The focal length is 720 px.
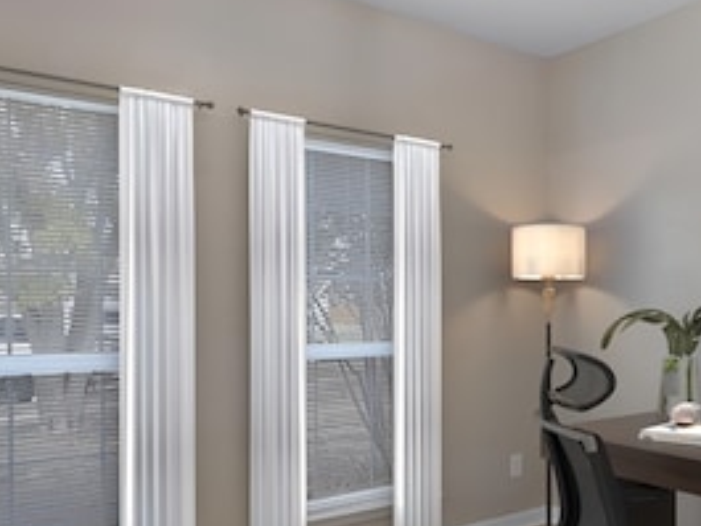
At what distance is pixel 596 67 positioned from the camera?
3.99 m

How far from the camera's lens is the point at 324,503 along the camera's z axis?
357 cm

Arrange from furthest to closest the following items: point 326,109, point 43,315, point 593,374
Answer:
point 326,109 → point 43,315 → point 593,374

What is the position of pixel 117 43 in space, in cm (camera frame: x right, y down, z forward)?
(-89, -88, 325)

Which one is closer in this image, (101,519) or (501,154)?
(101,519)

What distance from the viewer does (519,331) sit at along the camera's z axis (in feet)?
13.8

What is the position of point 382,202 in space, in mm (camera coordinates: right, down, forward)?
(199, -310, 3811)

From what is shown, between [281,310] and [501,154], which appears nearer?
[281,310]

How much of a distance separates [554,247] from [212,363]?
1830 millimetres

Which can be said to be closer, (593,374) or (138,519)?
(593,374)

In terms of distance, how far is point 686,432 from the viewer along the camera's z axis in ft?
8.07

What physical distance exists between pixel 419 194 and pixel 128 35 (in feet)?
4.83

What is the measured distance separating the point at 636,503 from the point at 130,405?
213cm

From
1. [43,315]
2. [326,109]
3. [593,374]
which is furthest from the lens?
[326,109]

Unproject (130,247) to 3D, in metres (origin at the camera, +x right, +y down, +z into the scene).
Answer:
(-0.84, -0.05, 3.14)

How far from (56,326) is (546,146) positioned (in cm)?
283

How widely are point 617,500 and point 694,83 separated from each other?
8.34 feet

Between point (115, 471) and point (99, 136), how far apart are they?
138 centimetres

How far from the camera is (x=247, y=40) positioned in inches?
137

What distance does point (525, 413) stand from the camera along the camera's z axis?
4.19m

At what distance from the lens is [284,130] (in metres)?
3.47

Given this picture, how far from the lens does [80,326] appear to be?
3.15m

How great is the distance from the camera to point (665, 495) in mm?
2844
